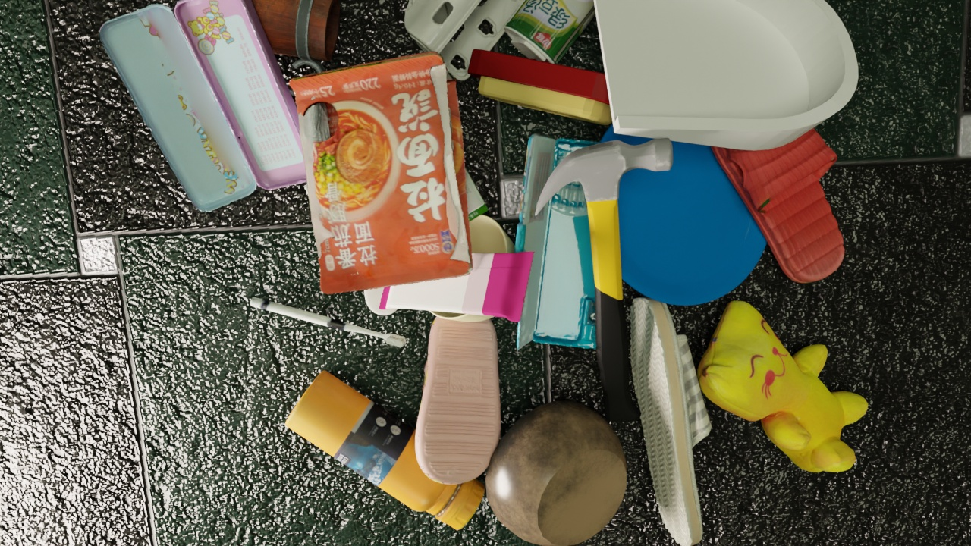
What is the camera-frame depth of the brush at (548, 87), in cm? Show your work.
Edges: (468, 72), (608, 100)
True size parallel to the image plane ~ 14.4 cm
Size in the image = sqrt((608 - 468)**2 + (100 - 72)**2) = 143 px
Focal length ~ 700 px
Distance from the camera = focal length * true size / size in the image = 700 * 14.4 / 143 = 70.5 cm
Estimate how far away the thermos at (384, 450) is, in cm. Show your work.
Edges: (302, 395), (476, 510)
True size parallel to the image plane ~ 24.2 cm
Size in the image = sqrt((476 - 302)**2 + (510 - 395)**2) = 209 px
Distance from the camera = focal length * true size / size in the image = 700 * 24.2 / 209 = 81.1 cm
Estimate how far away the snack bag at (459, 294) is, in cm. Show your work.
Edges: (383, 288), (525, 297)
True size parallel to the image plane ~ 14.6 cm
Size in the image = sqrt((525 - 383)**2 + (297 - 288)**2) = 142 px
Distance from the camera = focal length * true size / size in the image = 700 * 14.6 / 142 = 72.0 cm
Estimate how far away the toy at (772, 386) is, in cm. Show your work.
Edges: (707, 348), (855, 459)
True size parallel to the image plane ~ 20.4 cm
Size in the image = sqrt((855 - 707)**2 + (459 - 348)**2) = 185 px
Distance from the camera = focal length * true size / size in the image = 700 * 20.4 / 185 = 77.2 cm
